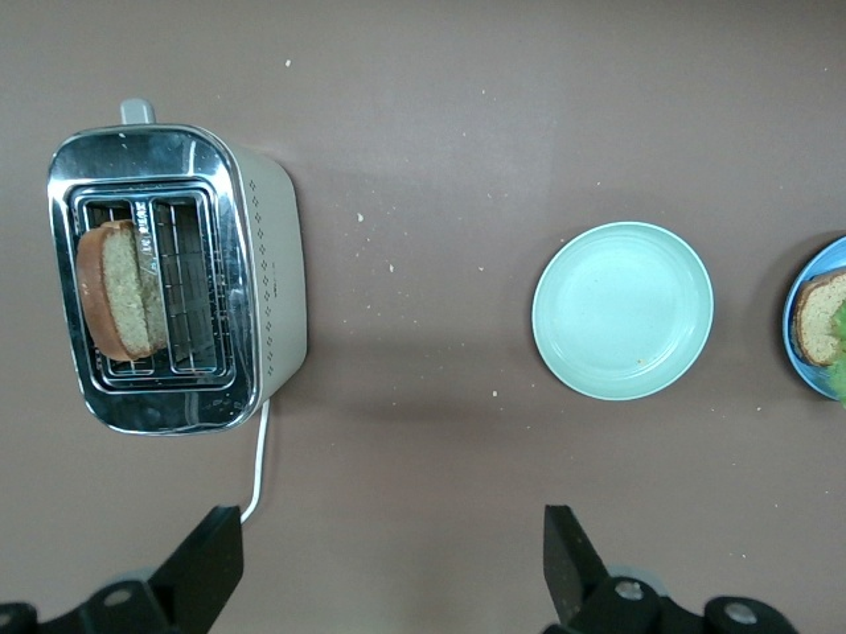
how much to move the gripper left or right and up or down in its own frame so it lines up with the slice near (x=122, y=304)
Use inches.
Move the gripper 8.4in left and 2.3in up.
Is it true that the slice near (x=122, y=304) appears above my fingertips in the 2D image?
Yes.
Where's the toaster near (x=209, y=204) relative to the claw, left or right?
Left, as far as I can tell.
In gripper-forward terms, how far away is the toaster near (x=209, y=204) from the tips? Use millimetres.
Approx. 238mm.
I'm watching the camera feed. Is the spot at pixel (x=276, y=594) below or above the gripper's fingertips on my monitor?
In the shot, the spot at pixel (x=276, y=594) is below the gripper's fingertips.
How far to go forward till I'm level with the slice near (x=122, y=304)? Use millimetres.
213mm ahead.
